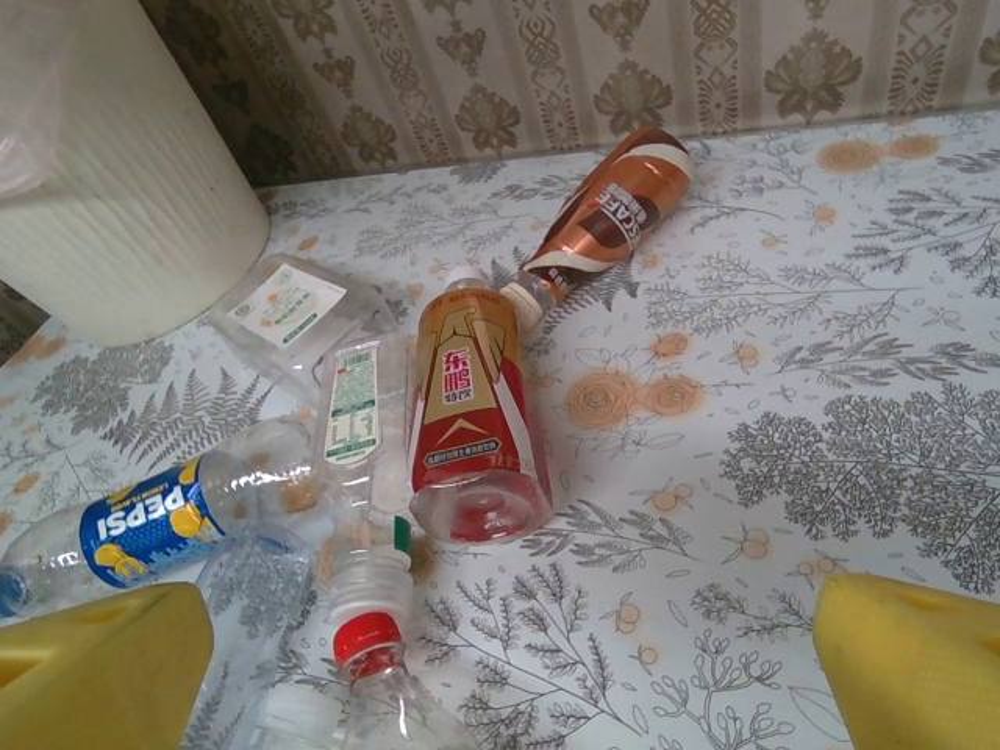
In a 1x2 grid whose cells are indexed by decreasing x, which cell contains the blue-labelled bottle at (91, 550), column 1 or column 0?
column 1
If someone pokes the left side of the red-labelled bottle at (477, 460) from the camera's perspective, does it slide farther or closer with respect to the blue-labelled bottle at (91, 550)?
farther
